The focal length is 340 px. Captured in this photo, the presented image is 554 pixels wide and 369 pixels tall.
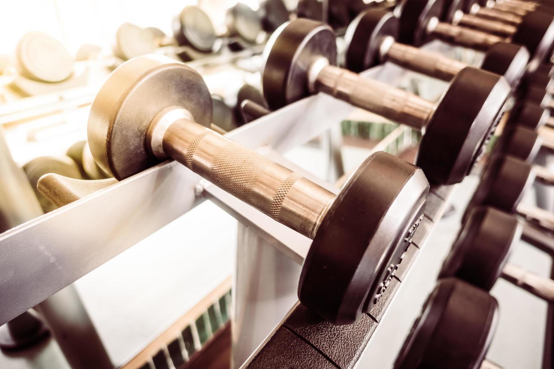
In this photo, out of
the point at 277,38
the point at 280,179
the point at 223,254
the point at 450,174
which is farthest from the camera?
the point at 223,254

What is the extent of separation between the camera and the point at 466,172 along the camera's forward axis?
19.0 inches

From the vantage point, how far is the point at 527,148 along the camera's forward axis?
809 millimetres

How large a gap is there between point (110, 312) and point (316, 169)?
1101mm

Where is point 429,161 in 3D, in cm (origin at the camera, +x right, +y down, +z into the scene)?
(21, -3, 48)

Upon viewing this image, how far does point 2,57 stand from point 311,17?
87 cm

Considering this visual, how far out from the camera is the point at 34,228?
287mm

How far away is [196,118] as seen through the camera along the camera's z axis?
448 mm

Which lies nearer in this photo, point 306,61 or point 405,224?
point 405,224

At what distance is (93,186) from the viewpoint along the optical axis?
39 centimetres

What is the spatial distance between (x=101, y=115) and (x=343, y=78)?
39 cm

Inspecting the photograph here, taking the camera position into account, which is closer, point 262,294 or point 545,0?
point 262,294

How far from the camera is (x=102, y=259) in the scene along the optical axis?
0.36 m

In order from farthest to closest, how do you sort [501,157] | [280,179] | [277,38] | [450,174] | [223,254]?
[223,254], [501,157], [277,38], [450,174], [280,179]

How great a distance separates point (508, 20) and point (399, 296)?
1020 mm

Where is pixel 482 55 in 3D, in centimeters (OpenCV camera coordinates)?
(110, -69, 184)

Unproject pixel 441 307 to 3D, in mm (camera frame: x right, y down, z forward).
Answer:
(245, 182, 512)

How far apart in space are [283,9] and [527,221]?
0.94m

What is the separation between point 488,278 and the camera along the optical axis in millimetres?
602

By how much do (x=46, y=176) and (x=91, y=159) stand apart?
179 mm

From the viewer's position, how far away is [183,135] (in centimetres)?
38

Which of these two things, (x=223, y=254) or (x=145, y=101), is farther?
(x=223, y=254)

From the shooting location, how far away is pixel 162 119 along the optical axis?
0.39m
